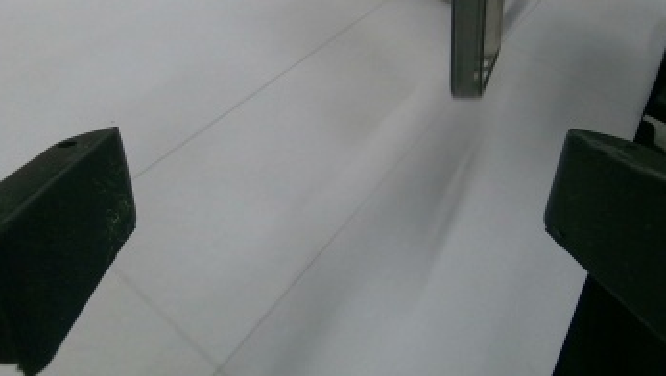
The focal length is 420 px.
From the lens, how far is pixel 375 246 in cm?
20.2

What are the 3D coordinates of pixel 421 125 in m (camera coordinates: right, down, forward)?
(0.053, -0.038, 0.255)

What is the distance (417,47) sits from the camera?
300mm

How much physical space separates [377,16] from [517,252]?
7.84 inches

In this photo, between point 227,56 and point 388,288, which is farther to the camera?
point 227,56

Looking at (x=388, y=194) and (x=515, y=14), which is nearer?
(x=388, y=194)

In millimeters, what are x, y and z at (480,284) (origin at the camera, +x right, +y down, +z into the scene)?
(70, 46, 201)

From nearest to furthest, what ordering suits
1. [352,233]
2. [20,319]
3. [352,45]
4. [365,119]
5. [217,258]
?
[20,319] < [217,258] < [352,233] < [365,119] < [352,45]

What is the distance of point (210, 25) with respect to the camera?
10.85 inches

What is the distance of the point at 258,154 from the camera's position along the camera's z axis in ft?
0.722

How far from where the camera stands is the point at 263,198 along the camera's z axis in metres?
0.205

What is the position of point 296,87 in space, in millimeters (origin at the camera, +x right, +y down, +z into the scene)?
(-23, -62, 255)

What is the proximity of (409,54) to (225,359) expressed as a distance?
0.230 metres

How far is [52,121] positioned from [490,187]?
0.238 meters

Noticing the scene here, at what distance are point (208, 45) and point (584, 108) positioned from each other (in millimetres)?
259

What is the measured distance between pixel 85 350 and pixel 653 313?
0.563 feet

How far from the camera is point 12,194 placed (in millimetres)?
60

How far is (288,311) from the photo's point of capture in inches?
6.94

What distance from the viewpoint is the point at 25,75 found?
0.222 m

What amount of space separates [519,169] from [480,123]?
0.038 metres

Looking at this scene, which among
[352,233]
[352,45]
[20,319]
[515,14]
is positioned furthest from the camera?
[515,14]

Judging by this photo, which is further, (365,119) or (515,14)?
(515,14)

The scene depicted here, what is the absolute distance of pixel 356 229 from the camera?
0.674 ft
